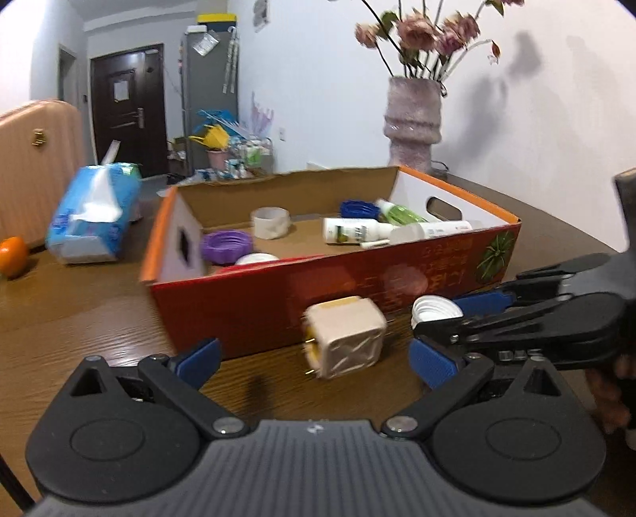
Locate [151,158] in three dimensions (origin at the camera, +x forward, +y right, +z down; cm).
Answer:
(380.8, -251.1, -162.0)

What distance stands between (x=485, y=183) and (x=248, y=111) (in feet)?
7.511

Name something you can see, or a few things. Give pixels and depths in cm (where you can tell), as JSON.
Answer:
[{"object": "white plug adapter cube", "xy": [344, 342], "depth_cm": 16.5}, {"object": "blue tissue pack", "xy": [94, 215], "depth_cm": 26.6}, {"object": "cap", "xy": [431, 308], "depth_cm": 21.2}, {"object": "orange", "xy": [12, 257]}, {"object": "box", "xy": [258, 302], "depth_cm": 17.5}, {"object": "tape roll", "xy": [270, 223], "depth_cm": 34.3}]

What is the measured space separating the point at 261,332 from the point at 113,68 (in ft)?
16.022

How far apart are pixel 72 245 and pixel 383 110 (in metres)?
1.038

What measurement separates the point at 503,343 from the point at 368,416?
0.284 ft

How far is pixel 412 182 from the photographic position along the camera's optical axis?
401 mm

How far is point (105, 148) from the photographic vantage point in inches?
131.72

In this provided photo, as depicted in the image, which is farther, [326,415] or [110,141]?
[110,141]

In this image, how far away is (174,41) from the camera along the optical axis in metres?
3.062

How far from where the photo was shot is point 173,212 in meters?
0.257

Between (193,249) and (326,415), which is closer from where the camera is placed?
(326,415)

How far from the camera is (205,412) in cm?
6.4

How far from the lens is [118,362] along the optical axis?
0.179 m

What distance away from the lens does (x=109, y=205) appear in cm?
27.7

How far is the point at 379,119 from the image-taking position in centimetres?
100.5

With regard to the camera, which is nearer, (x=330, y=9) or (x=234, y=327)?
(x=234, y=327)

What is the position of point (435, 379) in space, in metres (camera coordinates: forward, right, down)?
(0.110, 0.049, 0.047)
